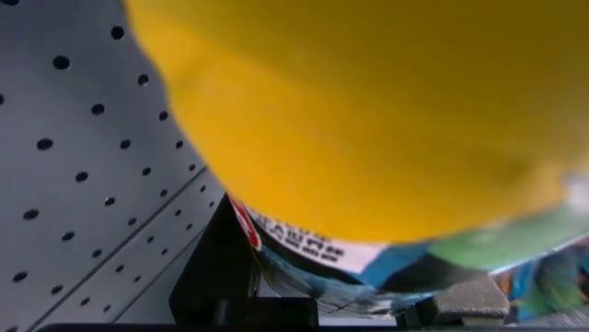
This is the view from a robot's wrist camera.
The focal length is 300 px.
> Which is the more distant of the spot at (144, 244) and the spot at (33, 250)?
the spot at (144, 244)
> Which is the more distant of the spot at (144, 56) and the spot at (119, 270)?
the spot at (119, 270)
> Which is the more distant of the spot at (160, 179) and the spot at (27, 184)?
the spot at (160, 179)
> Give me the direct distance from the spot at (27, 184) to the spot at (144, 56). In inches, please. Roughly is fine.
about 3 inches
